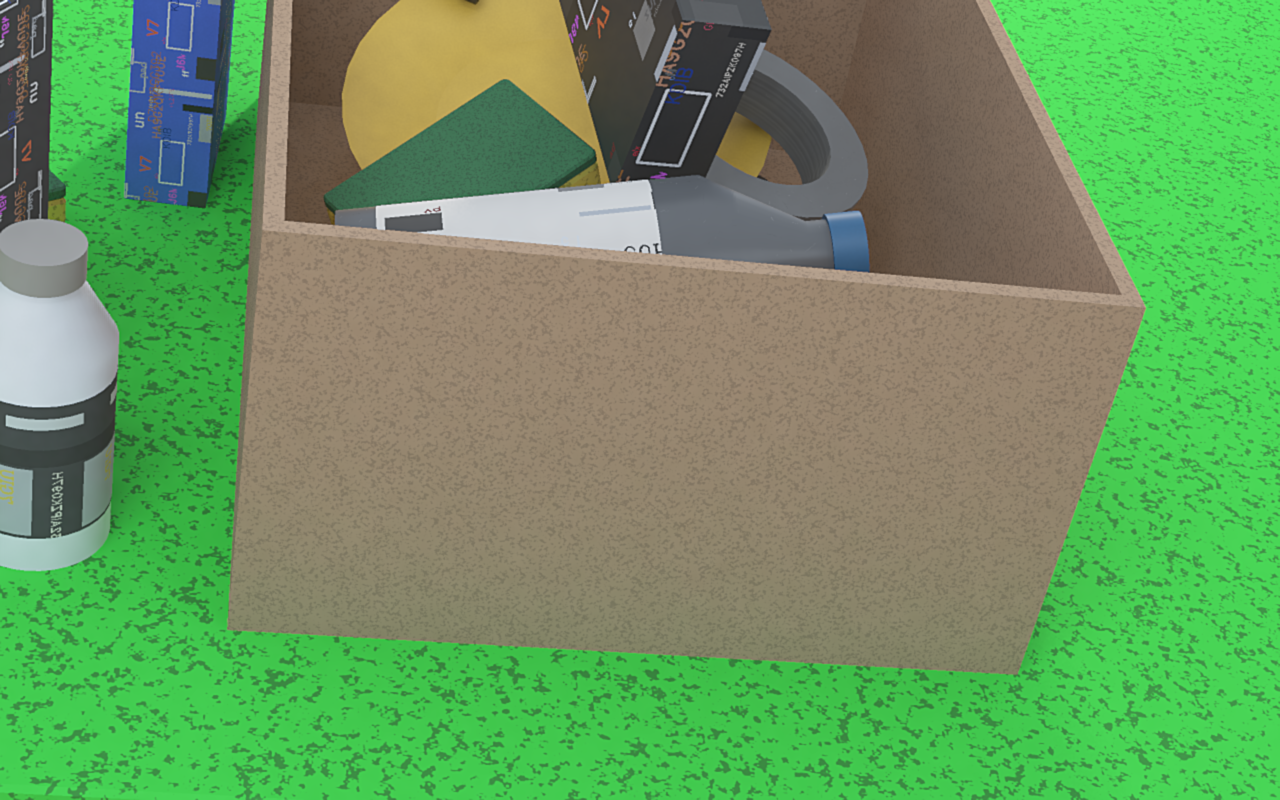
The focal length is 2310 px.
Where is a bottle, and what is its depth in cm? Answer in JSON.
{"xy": [53, 399], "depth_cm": 80.1}
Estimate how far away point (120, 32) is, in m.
1.19
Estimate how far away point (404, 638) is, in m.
0.85
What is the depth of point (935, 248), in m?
1.01
